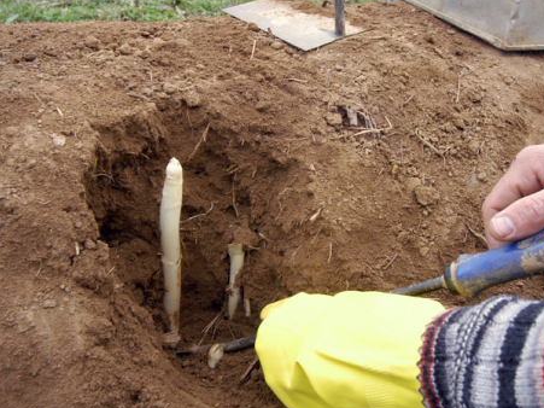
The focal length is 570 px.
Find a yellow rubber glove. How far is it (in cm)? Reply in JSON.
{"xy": [349, 357], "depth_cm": 35.9}
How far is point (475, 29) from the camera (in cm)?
77.0
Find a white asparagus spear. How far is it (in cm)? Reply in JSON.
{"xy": [171, 243], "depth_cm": 55.5}
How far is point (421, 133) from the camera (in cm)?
62.7
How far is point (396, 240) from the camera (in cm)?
55.8
